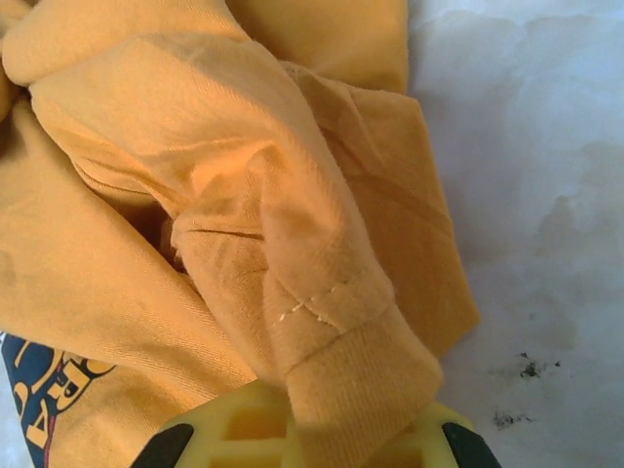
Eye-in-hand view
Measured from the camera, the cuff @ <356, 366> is 2.5in away.
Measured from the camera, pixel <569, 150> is 4.6in away.
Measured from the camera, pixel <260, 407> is 2.8in away.
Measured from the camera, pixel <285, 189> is 3.1in away.
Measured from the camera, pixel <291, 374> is 2.6in away.
